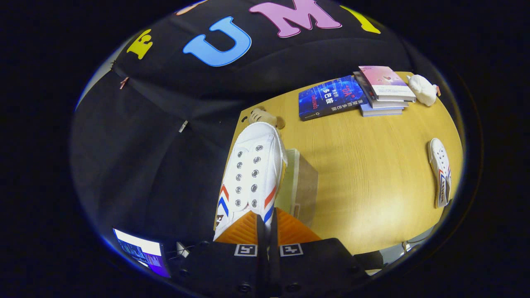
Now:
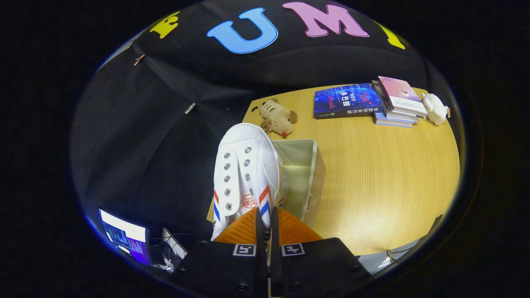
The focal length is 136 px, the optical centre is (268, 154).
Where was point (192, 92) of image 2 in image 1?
[182, 110]
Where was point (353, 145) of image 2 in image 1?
[342, 141]
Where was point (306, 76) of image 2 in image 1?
[288, 79]
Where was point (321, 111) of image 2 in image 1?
[306, 112]
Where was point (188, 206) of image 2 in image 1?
[196, 220]
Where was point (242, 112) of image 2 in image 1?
[234, 123]
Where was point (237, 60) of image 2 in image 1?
[219, 72]
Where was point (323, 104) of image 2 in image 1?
[307, 104]
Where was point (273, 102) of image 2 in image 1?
[259, 110]
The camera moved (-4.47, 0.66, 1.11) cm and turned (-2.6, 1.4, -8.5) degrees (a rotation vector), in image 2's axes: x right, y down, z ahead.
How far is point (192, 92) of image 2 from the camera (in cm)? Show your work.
Match in image 1: (182, 110)
Lens distortion: too large to triangulate
Estimated depth ≈ 79.3 cm
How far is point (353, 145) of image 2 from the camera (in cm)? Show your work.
Match in image 1: (342, 141)
Lens distortion: too large to triangulate
Estimated depth ≈ 38.3 cm
